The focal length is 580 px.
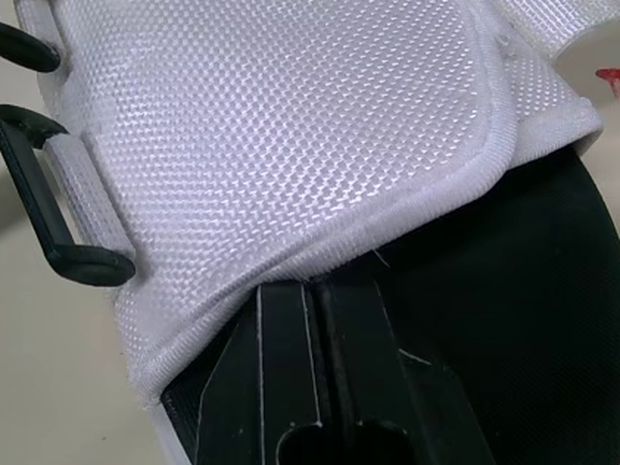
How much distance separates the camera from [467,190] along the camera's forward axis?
0.084 m

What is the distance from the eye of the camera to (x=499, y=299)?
0.096 meters

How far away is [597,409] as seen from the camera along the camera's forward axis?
88mm

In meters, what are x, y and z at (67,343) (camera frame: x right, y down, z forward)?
(-0.047, 0.022, 0.108)

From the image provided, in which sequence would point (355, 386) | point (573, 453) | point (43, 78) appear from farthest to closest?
point (43, 78), point (573, 453), point (355, 386)

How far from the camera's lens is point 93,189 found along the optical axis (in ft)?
0.315

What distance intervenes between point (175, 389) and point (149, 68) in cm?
5.7

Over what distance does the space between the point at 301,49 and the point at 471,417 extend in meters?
0.067

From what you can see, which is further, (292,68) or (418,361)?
(292,68)

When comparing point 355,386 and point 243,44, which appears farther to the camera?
point 243,44

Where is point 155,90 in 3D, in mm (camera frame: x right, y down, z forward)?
(-28, -26, 101)

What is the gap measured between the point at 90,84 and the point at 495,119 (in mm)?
73

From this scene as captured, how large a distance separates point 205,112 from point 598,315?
72mm

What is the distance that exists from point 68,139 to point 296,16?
4.7 cm

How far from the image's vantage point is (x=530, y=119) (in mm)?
97

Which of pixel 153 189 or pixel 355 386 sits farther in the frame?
pixel 153 189

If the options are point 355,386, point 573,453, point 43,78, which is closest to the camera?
point 355,386

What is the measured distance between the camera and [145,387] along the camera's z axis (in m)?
0.092

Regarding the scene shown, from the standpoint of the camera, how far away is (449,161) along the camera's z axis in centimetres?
8.5

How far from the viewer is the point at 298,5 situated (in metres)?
0.104

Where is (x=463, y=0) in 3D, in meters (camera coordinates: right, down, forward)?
(0.027, -0.041, 0.104)

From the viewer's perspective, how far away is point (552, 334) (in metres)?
0.093
